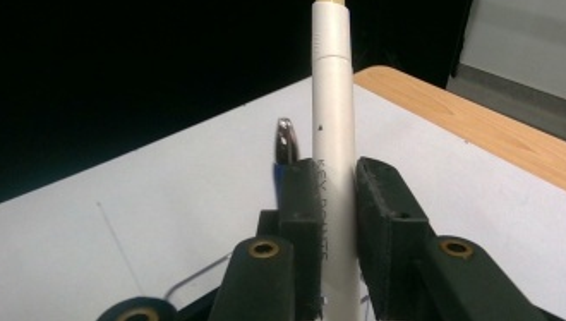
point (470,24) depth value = 157.5 cm.
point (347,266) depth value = 8.5 cm.
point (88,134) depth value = 70.8 cm.
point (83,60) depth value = 65.8 cm.
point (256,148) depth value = 35.9 cm.
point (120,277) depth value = 25.8 cm.
